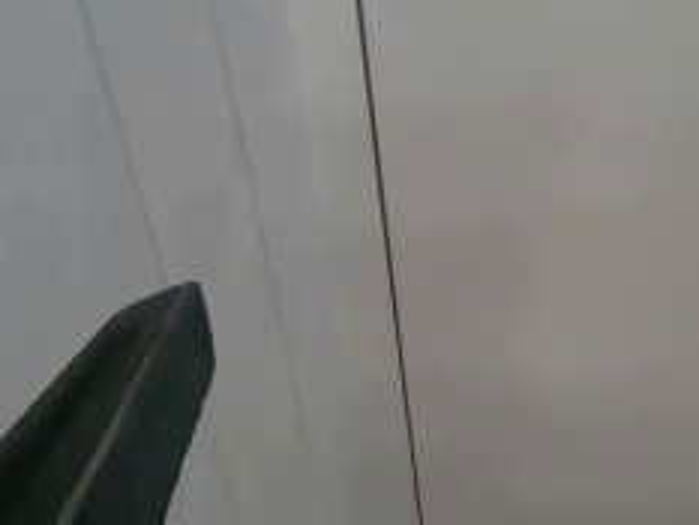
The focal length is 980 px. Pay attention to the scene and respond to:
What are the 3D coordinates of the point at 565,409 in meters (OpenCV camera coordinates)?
(0.147, 0.100, 0.649)

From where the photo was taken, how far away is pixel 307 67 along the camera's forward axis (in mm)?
534

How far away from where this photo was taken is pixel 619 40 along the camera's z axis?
0.50m

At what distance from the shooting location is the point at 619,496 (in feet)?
2.26

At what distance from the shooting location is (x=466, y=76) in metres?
0.52

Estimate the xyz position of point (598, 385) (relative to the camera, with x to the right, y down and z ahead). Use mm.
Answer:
(166, 82, 634)

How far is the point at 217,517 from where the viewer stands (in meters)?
0.38

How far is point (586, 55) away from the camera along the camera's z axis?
508 mm

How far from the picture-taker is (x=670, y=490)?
0.68 m

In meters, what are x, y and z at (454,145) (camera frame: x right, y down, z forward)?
(0.059, -0.064, 0.546)

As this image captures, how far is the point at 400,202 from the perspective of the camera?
0.57 metres

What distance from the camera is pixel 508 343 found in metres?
0.62
